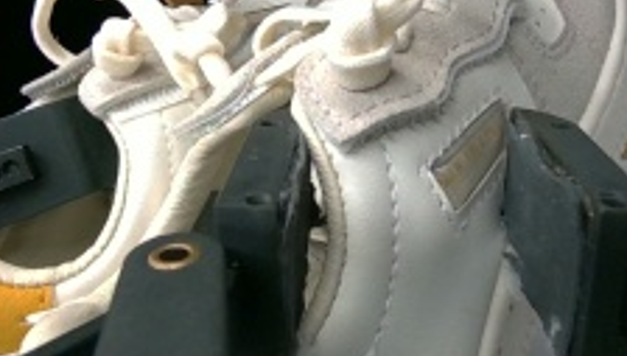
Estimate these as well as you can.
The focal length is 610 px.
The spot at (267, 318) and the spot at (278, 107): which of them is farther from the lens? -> The spot at (278, 107).
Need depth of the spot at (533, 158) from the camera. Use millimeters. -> About 86 mm.
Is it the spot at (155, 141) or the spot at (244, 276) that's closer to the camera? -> The spot at (244, 276).
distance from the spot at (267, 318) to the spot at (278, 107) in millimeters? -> About 51 mm.
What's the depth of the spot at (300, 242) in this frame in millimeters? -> About 86 mm.
